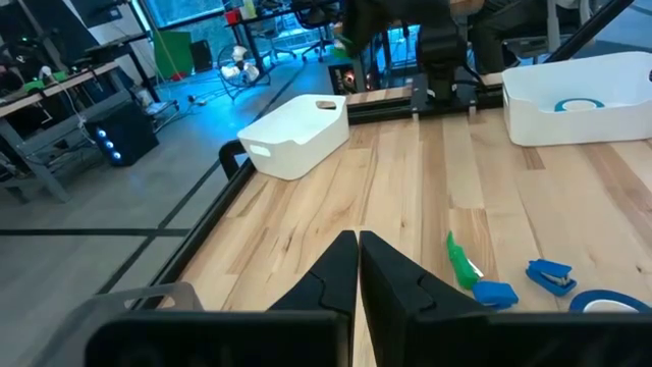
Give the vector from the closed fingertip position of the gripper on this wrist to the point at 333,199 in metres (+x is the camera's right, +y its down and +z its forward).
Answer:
(-0.002, 0.001, 0.411)

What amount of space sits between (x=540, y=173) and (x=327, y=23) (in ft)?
14.063

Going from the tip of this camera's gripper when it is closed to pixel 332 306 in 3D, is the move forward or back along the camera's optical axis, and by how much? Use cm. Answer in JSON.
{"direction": "back", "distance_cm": 5.0}

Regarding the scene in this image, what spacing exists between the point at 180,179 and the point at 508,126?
8.565 ft

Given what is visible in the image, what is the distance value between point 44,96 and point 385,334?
11.810 feet

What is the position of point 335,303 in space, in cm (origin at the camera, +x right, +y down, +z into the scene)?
(0.1, 2.1, 6.1)

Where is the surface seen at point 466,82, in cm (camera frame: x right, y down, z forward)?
(27.9, -21.1, 66.4)

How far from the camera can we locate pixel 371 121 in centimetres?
71.5

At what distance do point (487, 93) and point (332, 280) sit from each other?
694mm

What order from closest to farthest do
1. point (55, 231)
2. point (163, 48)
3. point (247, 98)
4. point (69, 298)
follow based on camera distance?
1. point (69, 298)
2. point (55, 231)
3. point (247, 98)
4. point (163, 48)

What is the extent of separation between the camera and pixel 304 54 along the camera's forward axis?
15.836ft

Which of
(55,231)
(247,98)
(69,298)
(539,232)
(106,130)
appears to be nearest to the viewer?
(539,232)

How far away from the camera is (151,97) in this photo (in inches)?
165.44

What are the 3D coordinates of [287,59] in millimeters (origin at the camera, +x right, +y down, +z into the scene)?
(-624, -1958, 5083)

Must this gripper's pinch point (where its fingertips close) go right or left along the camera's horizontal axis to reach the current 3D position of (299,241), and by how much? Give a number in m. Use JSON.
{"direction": "left", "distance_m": 0.051}

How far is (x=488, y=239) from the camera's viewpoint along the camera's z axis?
382mm

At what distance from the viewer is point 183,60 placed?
477.0 centimetres

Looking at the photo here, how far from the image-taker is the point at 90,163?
11.255 feet

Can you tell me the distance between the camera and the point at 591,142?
0.479 m

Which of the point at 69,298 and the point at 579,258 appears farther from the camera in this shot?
the point at 69,298

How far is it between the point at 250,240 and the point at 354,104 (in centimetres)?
44.8

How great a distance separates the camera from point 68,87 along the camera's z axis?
9.442 ft

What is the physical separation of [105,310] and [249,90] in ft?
14.272

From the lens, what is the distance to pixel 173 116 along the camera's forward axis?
4083 millimetres

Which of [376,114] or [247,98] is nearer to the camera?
[376,114]

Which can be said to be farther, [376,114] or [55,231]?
[55,231]

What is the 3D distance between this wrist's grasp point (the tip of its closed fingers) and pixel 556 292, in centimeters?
29.2
